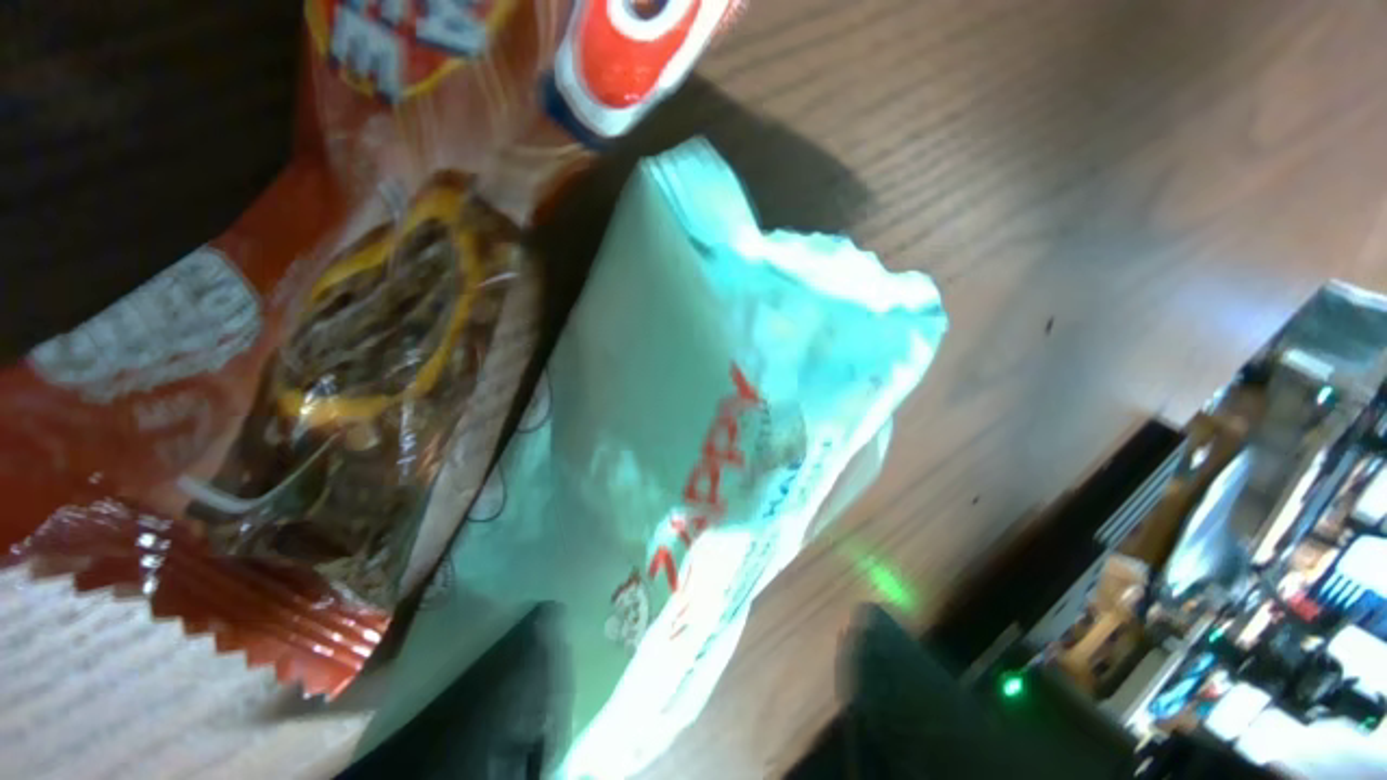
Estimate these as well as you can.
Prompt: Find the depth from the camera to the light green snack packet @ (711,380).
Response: Roughly 9.9 cm from the viewpoint.

